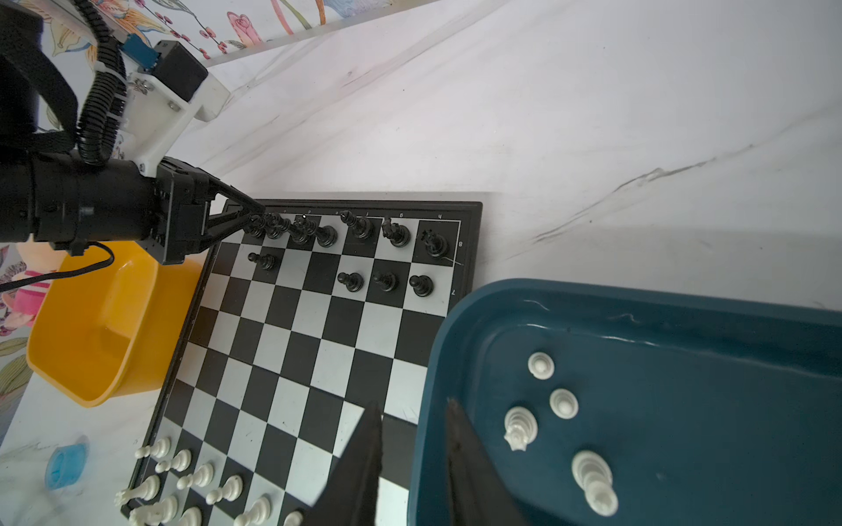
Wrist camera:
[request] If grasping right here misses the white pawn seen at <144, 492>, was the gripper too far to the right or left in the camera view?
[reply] right
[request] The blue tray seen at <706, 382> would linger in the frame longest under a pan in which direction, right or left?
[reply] right
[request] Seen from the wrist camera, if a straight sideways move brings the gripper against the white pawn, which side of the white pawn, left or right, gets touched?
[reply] right
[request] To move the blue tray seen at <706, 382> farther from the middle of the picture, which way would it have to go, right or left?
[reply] right
